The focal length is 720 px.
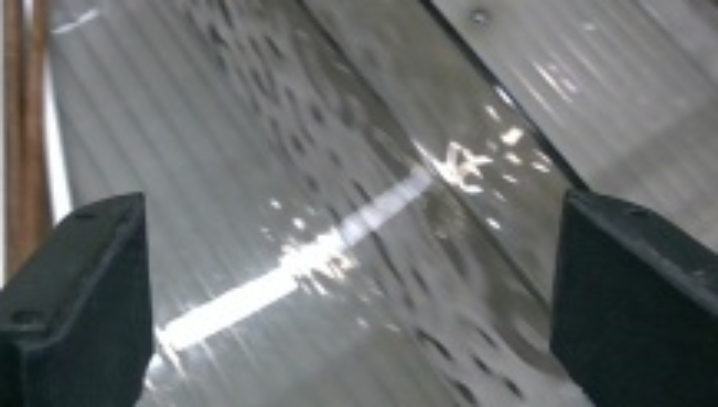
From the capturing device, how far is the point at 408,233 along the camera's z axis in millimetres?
208

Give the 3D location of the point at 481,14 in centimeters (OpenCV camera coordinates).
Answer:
(5.1, -7.9, 30.7)

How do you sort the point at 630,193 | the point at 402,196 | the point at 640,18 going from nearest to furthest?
the point at 402,196, the point at 630,193, the point at 640,18

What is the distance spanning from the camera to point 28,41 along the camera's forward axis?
256mm

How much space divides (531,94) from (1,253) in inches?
8.08

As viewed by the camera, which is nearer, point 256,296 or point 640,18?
point 256,296

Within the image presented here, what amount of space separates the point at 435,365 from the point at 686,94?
0.167 metres

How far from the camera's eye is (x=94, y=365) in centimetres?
7.6

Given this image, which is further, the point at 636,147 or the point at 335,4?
the point at 636,147

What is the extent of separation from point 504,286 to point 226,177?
0.112m

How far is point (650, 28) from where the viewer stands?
0.324 m

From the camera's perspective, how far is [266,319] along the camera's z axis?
0.759ft

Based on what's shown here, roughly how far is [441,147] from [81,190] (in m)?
0.121

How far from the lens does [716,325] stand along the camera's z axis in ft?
0.240

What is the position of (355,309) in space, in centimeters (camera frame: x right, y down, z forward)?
(-0.2, 3.5, 23.9)

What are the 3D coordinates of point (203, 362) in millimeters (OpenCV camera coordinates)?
(-49, 50, 221)

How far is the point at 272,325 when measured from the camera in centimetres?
23.1

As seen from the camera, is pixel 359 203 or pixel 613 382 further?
pixel 359 203

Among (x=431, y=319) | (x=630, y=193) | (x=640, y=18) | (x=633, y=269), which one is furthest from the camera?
(x=640, y=18)

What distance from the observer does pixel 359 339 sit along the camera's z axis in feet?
0.774

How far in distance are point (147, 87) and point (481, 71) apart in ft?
0.416

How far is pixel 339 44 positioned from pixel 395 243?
63 mm

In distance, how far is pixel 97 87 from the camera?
254 mm
